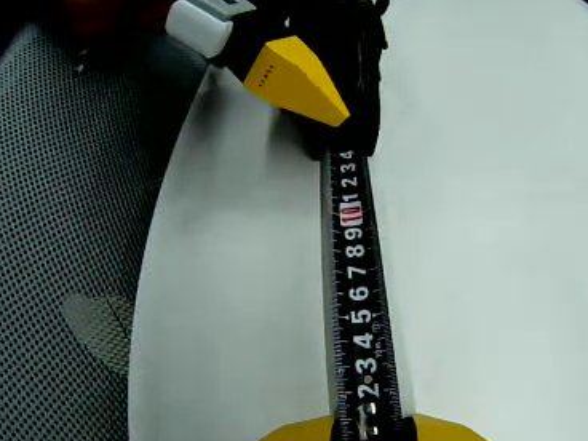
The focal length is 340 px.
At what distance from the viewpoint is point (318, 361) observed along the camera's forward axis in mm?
135

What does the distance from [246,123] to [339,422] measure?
0.619 feet

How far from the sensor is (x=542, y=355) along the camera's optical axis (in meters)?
0.109

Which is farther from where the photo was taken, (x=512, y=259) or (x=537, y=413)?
(x=512, y=259)

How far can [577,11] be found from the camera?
0.843 ft

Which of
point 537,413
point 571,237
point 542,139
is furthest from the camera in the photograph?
point 542,139

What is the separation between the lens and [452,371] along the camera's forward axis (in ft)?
0.388

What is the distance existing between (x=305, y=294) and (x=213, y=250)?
0.058m

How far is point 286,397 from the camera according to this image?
0.428ft

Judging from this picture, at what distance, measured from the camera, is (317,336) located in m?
0.141

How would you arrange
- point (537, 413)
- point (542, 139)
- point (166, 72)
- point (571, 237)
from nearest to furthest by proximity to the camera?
point (537, 413) → point (571, 237) → point (542, 139) → point (166, 72)

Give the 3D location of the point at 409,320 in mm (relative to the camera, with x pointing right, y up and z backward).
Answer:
(49, -43, -135)

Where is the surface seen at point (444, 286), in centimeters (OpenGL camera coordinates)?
(6.7, -3.0, -13.8)

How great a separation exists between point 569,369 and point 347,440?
0.104 m

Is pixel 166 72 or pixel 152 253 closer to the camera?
pixel 152 253

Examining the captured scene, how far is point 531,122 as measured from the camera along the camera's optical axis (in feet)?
0.573

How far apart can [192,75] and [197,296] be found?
0.737ft

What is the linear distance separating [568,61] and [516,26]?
0.221 ft

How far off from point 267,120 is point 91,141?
0.133m

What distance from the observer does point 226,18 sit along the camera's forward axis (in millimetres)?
135

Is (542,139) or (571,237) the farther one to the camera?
(542,139)

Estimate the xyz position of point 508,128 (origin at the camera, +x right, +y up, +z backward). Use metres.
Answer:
(0.130, 0.061, -0.175)

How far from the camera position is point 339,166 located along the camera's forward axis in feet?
0.569
